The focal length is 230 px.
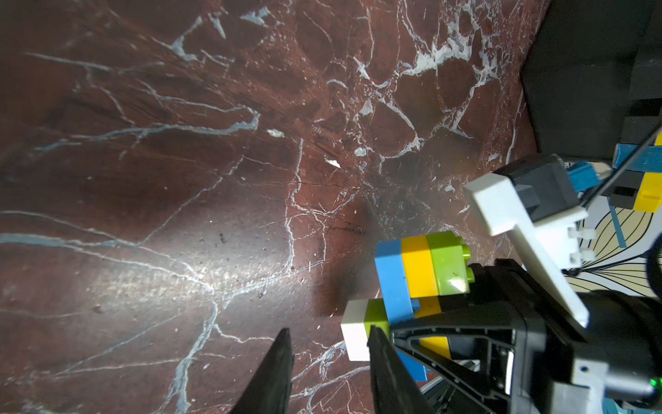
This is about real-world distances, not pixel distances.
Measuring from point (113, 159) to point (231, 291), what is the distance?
0.306 ft

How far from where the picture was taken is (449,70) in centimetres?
23.1

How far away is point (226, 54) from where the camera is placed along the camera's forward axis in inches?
4.76

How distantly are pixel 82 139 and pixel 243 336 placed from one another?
0.14 meters

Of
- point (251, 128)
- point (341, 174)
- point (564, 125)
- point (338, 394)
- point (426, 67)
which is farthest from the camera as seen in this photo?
point (564, 125)

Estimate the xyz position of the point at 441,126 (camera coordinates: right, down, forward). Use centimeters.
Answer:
(11.9, -7.9, 24.6)

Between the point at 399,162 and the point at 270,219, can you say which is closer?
the point at 270,219

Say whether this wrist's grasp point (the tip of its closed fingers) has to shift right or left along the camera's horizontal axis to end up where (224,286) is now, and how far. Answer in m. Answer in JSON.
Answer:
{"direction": "left", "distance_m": 0.068}

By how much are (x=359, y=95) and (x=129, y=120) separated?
0.14 m

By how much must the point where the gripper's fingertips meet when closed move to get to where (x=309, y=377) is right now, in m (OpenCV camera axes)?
(-0.019, 0.101, 0.122)

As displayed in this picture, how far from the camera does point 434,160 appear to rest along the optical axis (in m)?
0.25

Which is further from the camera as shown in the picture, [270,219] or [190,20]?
[270,219]

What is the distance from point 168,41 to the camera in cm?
10.7

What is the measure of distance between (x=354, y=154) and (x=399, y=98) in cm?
6.4

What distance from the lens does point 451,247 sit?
169mm

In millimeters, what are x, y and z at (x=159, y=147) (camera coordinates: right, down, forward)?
(-84, -27, 114)

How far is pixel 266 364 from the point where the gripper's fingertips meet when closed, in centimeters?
3.0

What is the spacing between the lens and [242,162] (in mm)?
138

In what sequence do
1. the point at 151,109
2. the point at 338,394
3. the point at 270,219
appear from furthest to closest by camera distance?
the point at 338,394, the point at 270,219, the point at 151,109

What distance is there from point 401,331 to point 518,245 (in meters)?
0.10

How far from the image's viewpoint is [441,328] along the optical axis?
0.17 metres

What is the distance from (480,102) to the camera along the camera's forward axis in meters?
0.28

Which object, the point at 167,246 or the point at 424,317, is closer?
the point at 167,246

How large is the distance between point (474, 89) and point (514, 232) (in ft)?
0.62

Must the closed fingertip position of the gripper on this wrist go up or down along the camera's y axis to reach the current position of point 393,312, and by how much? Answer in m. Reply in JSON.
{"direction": "down", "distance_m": 0.027}

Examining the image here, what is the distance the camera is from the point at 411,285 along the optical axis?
0.579 ft

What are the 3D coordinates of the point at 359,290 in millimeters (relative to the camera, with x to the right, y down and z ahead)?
(30, 78, 230)
